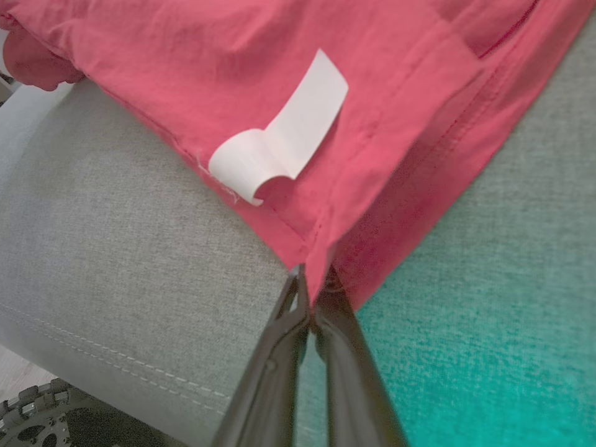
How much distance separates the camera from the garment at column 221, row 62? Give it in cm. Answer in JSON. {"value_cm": 13.7}
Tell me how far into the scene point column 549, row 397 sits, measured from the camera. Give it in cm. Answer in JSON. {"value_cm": 6.8}
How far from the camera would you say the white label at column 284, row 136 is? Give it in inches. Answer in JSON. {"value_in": 4.7}
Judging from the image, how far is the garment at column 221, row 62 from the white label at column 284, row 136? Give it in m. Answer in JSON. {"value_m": 0.050}
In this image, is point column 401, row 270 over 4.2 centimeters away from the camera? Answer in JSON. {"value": true}
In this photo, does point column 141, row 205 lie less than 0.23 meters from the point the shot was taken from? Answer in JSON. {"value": true}
